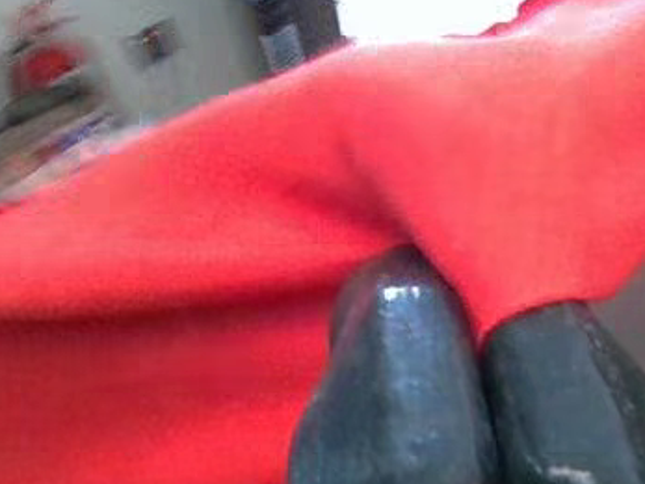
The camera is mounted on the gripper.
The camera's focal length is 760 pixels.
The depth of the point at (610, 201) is 81 millimetres.
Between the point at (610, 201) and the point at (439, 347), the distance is 31 millimetres.
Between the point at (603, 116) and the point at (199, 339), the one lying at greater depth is the point at (199, 339).
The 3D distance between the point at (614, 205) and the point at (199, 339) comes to 59 millimetres.
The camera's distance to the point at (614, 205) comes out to 81 millimetres.
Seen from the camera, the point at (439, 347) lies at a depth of 63 millimetres.
